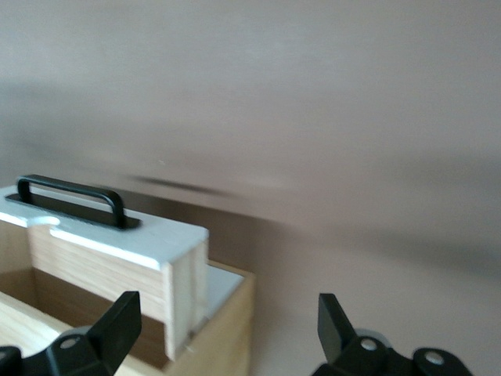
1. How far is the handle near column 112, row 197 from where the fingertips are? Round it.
Distance is 7 inches.
